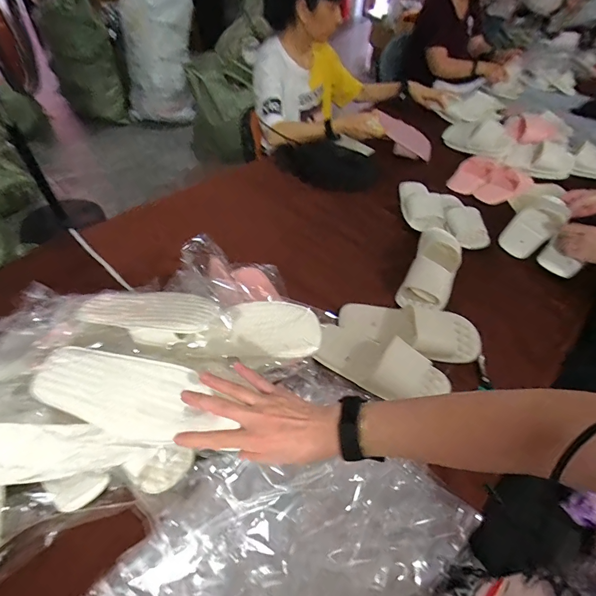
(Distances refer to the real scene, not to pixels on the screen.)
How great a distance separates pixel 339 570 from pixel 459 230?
81.5 cm

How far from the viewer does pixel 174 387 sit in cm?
47.5

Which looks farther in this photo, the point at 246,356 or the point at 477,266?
the point at 477,266

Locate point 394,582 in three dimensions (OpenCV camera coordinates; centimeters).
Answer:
(12.1, 35.6, 46.2)

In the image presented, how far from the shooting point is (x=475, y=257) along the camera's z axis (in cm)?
90.5

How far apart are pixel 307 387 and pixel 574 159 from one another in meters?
1.18

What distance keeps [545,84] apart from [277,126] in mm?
1917

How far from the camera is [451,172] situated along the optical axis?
3.779ft

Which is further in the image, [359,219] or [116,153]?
[116,153]

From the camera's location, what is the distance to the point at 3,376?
550 millimetres

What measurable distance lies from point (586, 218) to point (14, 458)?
1337 millimetres

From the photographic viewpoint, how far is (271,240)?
2.824ft

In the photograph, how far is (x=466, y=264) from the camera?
33.79 inches

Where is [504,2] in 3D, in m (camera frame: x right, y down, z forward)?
(1.194, -1.711, 2.139)

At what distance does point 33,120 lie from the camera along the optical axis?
2.04 m

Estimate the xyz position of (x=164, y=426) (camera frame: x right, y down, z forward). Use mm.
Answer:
(-165, 159, 456)

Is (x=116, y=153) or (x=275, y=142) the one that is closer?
(x=275, y=142)

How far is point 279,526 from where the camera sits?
49.9 cm

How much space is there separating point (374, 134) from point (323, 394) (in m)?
0.91

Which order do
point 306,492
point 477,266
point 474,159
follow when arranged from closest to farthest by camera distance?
point 306,492, point 477,266, point 474,159

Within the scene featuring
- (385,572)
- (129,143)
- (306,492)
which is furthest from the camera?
(129,143)

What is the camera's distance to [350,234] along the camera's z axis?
35.65 inches

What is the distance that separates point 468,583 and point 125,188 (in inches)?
91.29
